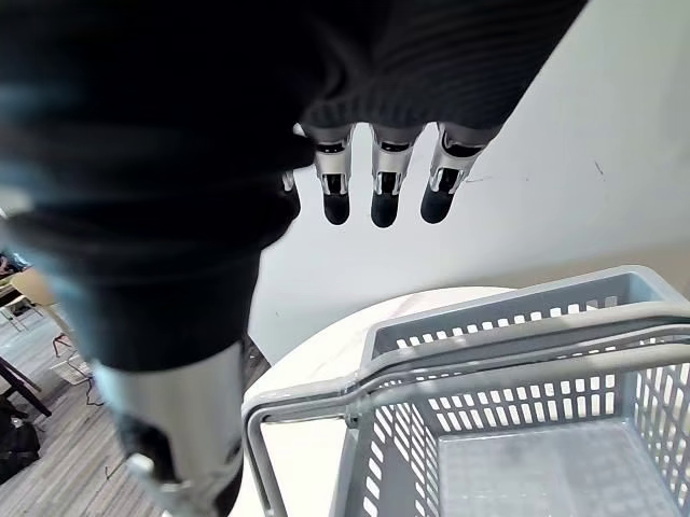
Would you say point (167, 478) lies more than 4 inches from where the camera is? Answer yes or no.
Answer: no
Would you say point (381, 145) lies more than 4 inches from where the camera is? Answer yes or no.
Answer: yes
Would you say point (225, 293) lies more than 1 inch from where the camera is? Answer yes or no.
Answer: yes
